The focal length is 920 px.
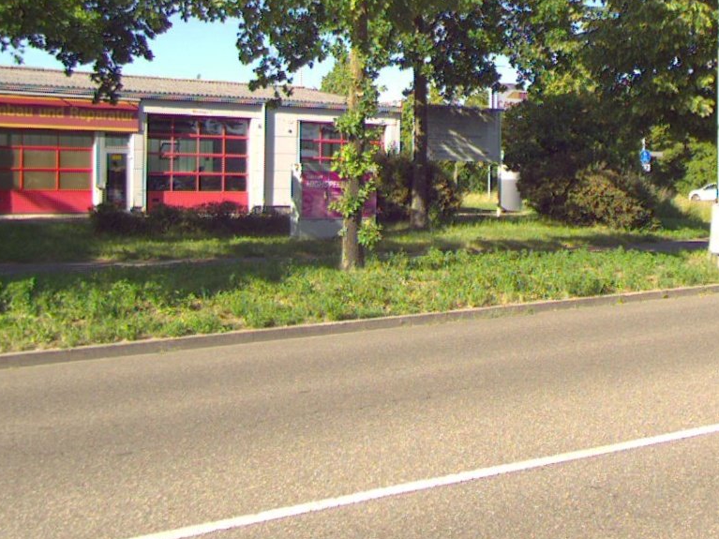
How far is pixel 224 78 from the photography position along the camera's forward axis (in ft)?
133

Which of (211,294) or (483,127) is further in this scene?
(483,127)

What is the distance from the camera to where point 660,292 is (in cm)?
1384

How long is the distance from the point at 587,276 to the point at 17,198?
22054 millimetres

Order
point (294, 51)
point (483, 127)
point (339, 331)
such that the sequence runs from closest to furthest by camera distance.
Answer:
1. point (339, 331)
2. point (294, 51)
3. point (483, 127)

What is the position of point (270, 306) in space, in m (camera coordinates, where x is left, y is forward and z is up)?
(1.04, 10.98, -0.41)

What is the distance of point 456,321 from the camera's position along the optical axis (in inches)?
439

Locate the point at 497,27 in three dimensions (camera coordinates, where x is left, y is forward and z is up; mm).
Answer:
(-3666, 23914, 6148)

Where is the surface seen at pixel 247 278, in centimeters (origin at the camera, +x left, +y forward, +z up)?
(148, 1233, -10)

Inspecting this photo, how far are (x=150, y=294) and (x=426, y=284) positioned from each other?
147 inches

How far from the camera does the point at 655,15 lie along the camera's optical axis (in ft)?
54.1

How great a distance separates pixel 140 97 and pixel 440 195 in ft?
41.1

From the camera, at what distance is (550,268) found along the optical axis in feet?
46.8

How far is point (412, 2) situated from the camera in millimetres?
13227

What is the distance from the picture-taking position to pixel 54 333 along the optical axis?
943 centimetres

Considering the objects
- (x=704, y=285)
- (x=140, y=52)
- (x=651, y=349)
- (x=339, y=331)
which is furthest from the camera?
(x=140, y=52)

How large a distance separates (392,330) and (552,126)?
20.6 metres

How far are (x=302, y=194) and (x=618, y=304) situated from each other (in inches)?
385

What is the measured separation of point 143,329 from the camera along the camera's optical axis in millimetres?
9850

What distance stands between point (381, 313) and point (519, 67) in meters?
15.2

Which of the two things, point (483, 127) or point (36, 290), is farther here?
point (483, 127)

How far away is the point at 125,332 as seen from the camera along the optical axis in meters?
9.70

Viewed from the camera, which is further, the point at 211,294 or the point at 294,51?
the point at 294,51
